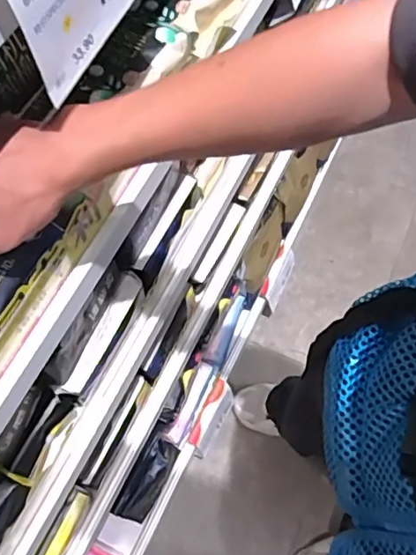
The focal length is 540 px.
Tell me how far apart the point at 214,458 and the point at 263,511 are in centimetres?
16.5

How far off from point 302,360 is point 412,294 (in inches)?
38.34

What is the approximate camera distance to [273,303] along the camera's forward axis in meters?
1.398

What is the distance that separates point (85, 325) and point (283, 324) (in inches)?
37.69

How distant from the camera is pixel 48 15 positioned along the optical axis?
0.264 meters

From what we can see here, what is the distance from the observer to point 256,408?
130.6cm

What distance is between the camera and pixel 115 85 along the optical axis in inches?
17.58

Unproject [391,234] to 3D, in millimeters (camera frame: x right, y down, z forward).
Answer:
(552, -130, 1596)

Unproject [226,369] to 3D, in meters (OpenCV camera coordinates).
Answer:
(0.044, 0.211, 1.246)

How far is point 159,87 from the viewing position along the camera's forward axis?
0.308 meters

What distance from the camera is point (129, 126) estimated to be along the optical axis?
311mm

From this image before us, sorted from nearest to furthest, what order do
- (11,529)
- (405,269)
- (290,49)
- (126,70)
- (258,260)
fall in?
(290,49) → (126,70) → (11,529) → (258,260) → (405,269)

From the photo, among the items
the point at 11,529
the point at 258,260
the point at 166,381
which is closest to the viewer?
the point at 11,529

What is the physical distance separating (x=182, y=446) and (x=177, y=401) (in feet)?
0.683

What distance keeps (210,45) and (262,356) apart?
977 mm

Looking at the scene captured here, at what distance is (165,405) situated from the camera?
974mm

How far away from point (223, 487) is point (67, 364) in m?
0.864

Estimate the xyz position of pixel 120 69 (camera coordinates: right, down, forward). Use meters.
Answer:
(-0.076, -0.180, 0.456)

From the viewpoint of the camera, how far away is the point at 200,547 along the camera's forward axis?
1228 mm

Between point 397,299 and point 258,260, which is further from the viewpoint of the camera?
point 258,260

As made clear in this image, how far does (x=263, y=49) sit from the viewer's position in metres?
0.296

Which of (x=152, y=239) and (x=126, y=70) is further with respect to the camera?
(x=152, y=239)

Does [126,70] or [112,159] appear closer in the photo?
[112,159]
